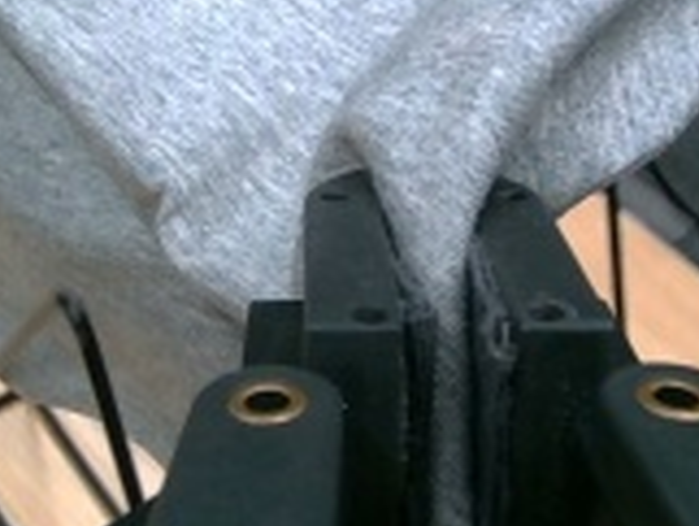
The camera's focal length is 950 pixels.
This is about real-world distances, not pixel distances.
[request] How far do you reckon point column 696, row 171 is from point column 184, row 149?
[reply] Roughly 142.8 cm.
[request] Tell me the distance from the viewpoint to point column 696, row 171.
[reply] Roughly 146.3 cm.
[request] For this image, is point column 466, row 519 less than 13 cm away from the camera?
[reply] Yes.
[request] Taking point column 605, row 345 as the reference, how far behind it is point column 184, row 149 in depth?
[reply] Roughly 7.9 cm.
[request] Say the depth of point column 510, row 176.
[reply] Roughly 12.4 cm.
[request] Depth check: is point column 271, row 258 in front of point column 6, row 71 from the camera's point of view?
[reply] Yes.
[request] Point column 466, row 519 to point column 6, row 71, how far?
[reply] Roughly 12.8 cm.
[request] Give an estimate of the distance between point column 271, row 258 and point column 605, row 345.
[reply] Roughly 6.7 cm.
